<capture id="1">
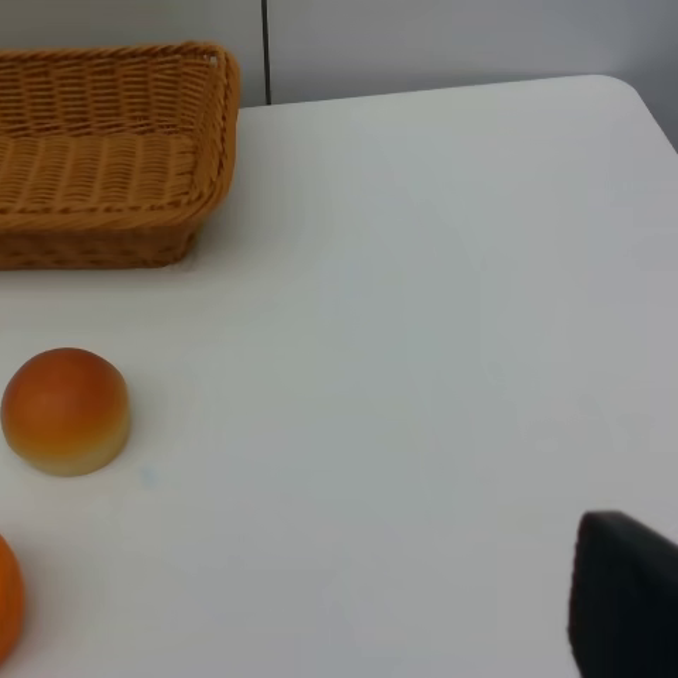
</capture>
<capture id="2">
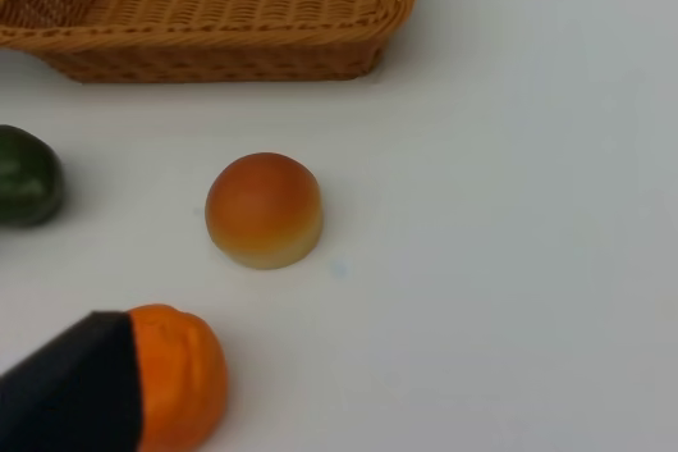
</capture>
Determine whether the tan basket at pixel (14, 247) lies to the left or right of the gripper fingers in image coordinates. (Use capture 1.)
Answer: Left
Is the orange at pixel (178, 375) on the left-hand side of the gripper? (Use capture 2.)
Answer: Yes
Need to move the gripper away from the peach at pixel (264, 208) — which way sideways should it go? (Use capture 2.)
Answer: Right
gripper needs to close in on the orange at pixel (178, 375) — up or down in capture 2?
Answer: Down
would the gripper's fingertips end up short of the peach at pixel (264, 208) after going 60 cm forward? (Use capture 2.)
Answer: No
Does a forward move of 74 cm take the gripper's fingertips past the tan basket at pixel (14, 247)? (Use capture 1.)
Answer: Yes
